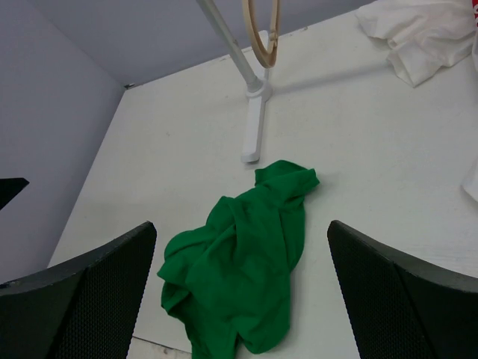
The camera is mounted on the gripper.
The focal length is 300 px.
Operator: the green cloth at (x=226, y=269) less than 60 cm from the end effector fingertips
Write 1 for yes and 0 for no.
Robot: 1
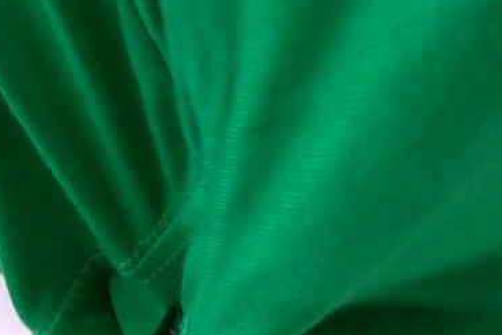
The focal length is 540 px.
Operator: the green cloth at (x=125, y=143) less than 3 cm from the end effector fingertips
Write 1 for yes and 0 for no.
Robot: 0
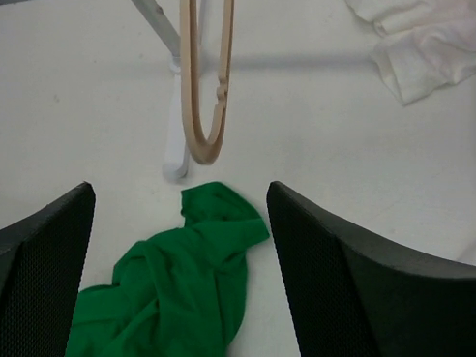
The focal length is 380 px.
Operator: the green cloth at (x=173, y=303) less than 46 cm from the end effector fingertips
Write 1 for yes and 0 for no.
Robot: 1
